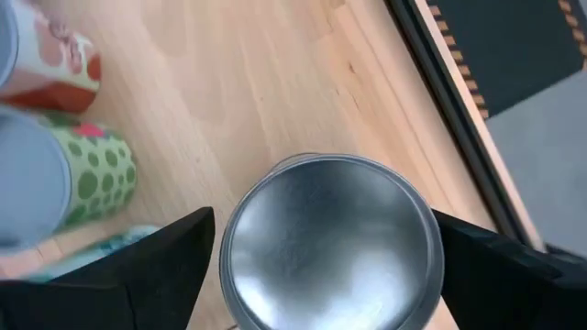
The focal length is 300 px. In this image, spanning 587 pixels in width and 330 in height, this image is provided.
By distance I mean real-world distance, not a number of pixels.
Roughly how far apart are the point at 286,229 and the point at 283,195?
0.010 metres

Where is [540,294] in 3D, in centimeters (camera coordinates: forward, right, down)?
(6.0, 5.1, 2.6)

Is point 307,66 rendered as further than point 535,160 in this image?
No

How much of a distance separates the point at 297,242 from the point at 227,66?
133 mm

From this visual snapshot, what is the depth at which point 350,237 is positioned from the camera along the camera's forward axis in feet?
0.287

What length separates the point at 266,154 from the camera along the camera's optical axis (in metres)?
0.185

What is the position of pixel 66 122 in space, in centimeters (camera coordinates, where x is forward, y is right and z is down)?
(14.9, -11.4, -2.3)

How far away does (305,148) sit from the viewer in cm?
18.6

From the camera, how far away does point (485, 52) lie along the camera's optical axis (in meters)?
1.073

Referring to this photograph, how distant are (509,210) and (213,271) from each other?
312mm

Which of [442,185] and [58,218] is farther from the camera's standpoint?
[442,185]

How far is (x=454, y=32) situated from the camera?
1068 millimetres

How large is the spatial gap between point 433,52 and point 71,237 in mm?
355

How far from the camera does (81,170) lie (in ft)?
0.444

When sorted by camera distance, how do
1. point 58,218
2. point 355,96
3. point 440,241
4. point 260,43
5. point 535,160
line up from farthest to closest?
point 535,160, point 355,96, point 260,43, point 58,218, point 440,241

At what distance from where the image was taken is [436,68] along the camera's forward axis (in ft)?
1.022

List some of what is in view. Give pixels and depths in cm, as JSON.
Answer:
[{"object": "can", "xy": [330, 242], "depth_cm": 8.8}]

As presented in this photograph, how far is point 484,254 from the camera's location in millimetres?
74
